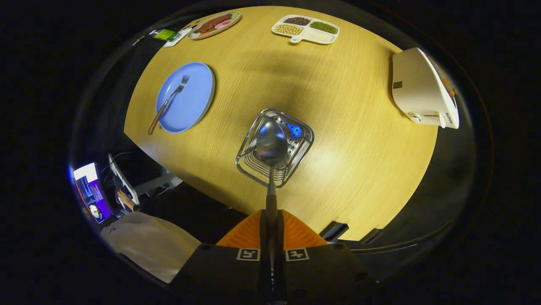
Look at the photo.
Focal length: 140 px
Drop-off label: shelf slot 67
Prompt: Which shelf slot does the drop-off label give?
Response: Slot 67

Prompt: Give me the depth of the blue plate at pixel column 192, row 106. Measure in millimetres. Answer in a sentence.
Response: In camera coordinates, the blue plate at pixel column 192, row 106 has a depth of 269 millimetres.

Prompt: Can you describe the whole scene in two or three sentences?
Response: A fisheye view shows a light wooden table with dark surroundings. On it are a blue plate with a fork, a white divided tray holding food, another plate near the far edge, a white object on the right and a metal wire basket near the middle. The gripper, with orange fingers, is at the bottom, and a lit screen is visible off to the left.

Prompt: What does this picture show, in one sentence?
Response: A wrist or gripper camera looks over a wooden table with a blue plate and fork, a divided white tray of food, a wire basket and a white object on it.

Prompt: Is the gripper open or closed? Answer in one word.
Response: Closed

